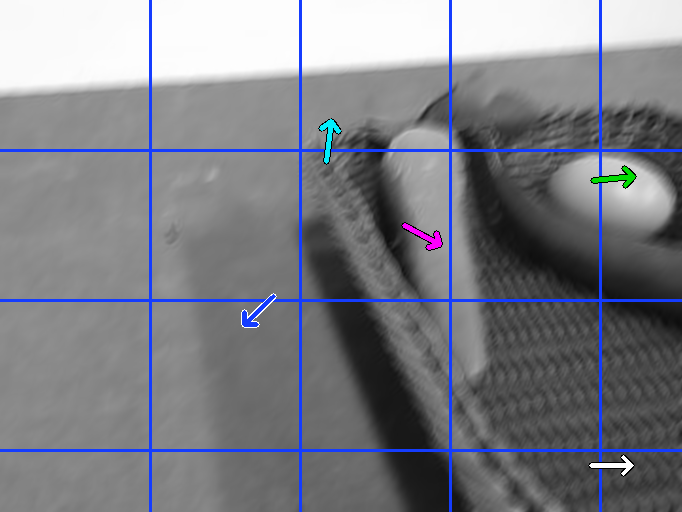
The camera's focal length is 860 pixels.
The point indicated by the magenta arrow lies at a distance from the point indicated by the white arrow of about twelve centimetres.
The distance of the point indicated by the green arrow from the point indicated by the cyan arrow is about twenty-seven centimetres.
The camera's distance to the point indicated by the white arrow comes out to thirty centimetres.
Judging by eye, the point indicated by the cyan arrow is sixty-four centimetres from the camera.
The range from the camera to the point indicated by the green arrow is forty-two centimetres.
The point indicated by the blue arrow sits forty centimetres from the camera.
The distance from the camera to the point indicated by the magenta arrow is thirty-six centimetres.
